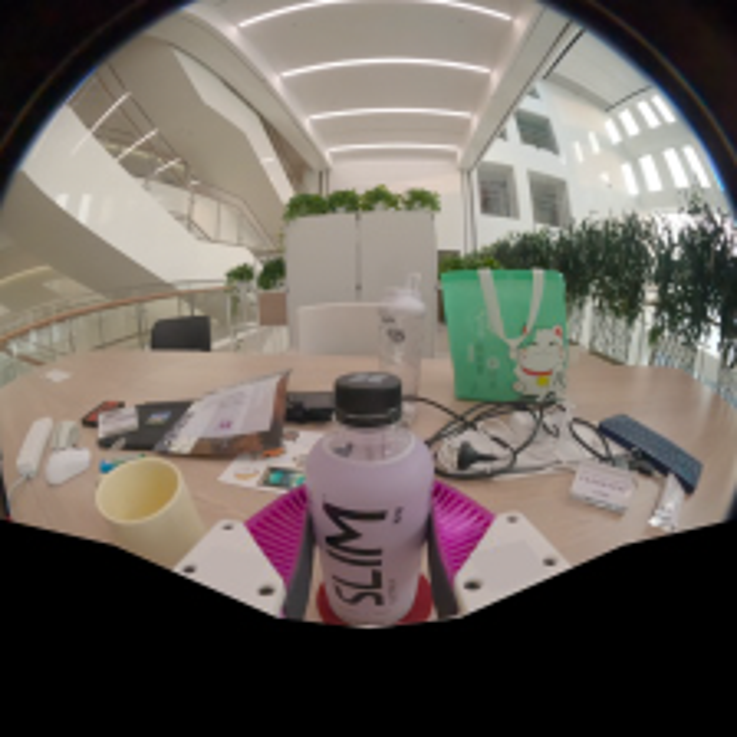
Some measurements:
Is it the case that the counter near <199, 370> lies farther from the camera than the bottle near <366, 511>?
Yes
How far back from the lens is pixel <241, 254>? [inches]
Approximately 205.5 inches.
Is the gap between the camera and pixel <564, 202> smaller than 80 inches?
No
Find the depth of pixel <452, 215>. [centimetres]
Roughly 680.4 centimetres.
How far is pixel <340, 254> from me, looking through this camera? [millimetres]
Around 2759 millimetres.
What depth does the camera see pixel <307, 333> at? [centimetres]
It's 100.7 centimetres away.
